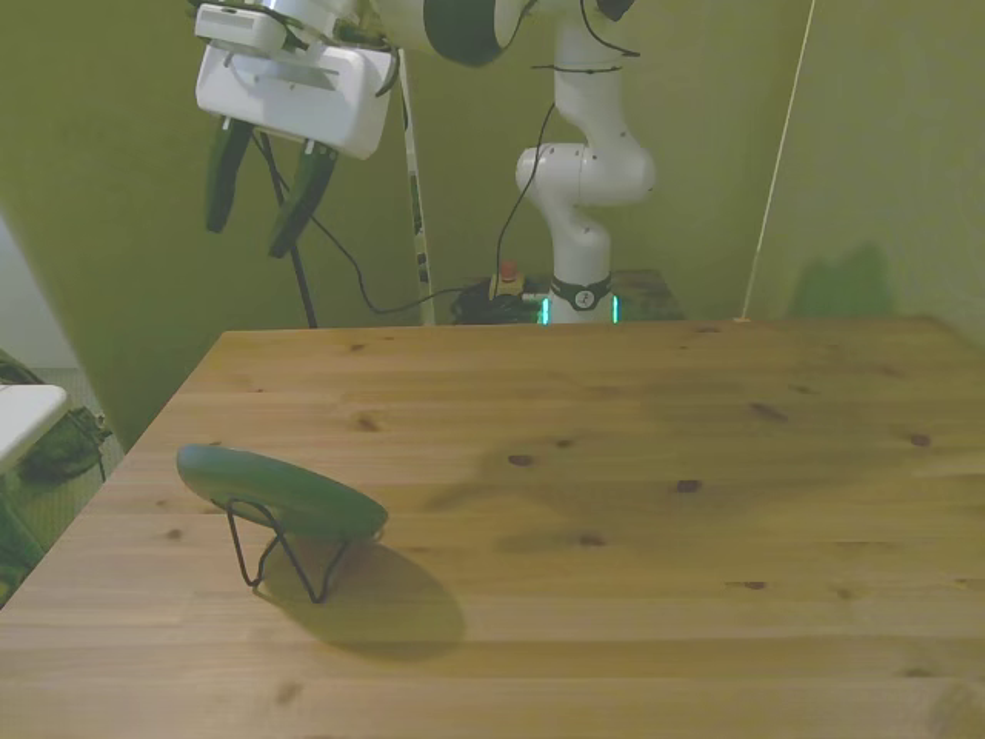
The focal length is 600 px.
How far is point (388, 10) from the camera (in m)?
0.540
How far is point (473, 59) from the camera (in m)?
0.548
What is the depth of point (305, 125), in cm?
47.8
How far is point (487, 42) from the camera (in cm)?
53.2
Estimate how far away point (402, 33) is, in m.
0.555
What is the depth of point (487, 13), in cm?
51.1
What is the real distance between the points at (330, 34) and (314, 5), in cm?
2.2
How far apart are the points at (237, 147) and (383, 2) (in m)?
0.185
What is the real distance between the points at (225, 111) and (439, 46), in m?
0.201
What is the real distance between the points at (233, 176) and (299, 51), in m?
0.128
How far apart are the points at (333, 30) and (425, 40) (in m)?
0.104
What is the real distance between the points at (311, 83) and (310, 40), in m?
0.037
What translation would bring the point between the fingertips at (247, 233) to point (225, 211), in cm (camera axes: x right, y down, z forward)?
-2.7, -2.4, 1.9
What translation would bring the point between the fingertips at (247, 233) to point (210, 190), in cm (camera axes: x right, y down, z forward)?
-3.7, -4.1, 0.8
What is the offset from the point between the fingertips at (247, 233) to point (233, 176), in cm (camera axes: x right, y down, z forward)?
-1.7, -5.4, 1.2
